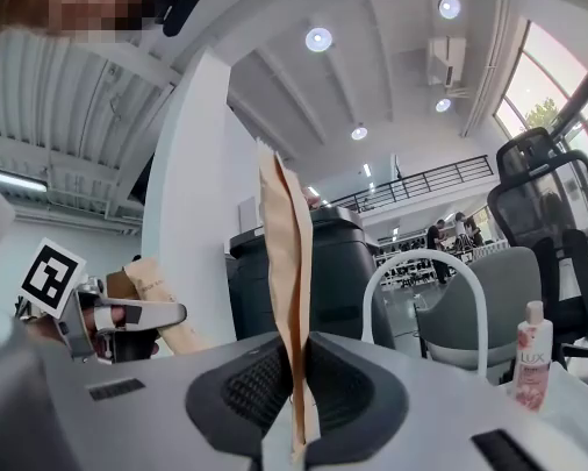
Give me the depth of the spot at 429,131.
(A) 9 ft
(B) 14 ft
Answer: B
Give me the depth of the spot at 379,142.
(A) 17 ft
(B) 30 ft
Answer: A
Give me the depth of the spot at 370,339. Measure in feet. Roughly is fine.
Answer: 1 ft
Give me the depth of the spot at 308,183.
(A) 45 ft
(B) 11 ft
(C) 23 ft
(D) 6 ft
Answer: C
